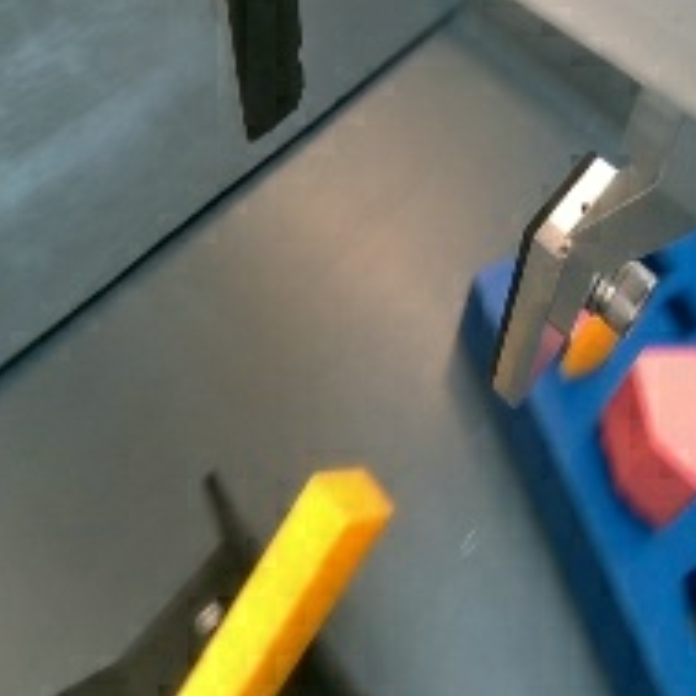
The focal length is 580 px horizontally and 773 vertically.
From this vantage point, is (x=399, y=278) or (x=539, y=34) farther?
(x=539, y=34)

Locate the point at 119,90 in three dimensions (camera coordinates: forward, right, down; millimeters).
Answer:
(400, -160, -136)

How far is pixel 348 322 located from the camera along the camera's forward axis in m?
0.407

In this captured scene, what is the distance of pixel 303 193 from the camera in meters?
0.454

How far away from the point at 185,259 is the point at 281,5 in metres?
0.302

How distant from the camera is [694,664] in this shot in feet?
0.905

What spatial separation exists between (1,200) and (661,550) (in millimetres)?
420

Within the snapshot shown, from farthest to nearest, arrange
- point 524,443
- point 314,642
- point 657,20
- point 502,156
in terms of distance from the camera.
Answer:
point 502,156 > point 524,443 > point 314,642 > point 657,20

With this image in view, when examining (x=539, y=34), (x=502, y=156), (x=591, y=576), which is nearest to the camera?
(x=591, y=576)

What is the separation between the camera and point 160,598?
326mm

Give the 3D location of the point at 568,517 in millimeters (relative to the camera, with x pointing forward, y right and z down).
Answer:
(319, 123, 71)

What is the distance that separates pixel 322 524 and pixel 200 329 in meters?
0.218

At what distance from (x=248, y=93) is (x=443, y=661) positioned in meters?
0.261

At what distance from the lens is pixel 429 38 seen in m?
0.542

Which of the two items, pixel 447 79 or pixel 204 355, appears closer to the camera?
pixel 204 355

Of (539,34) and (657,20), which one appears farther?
(539,34)

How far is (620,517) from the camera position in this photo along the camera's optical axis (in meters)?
0.304

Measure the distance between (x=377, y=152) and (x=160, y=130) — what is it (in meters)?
0.173

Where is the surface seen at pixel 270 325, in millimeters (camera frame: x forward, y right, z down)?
(403, -54, -12)

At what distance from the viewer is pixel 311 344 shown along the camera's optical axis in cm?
39.9

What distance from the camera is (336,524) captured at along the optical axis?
0.208 metres

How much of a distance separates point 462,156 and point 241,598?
0.350m

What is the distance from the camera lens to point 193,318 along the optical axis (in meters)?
0.403
